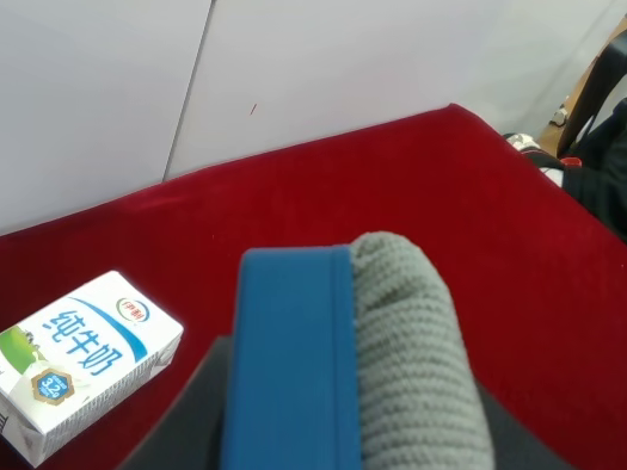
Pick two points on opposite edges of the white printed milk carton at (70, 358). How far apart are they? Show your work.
Physical size ≈ 6.9 cm
Endpoints: (36, 313), (110, 409)
Size in pixels = sqrt((110 - 36)^2 + (409 - 313)^2) = 121 px
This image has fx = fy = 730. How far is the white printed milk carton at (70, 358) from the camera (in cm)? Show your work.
Distance from the camera = focal length * physical size / size in pixels = 730 * 6.9 / 121 = 41.6 cm
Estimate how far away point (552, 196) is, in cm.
80.7
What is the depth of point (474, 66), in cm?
88.9
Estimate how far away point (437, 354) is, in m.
0.09
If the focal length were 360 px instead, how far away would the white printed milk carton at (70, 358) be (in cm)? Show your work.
Distance from the camera = focal length * physical size / size in pixels = 360 * 6.9 / 121 = 20.5 cm
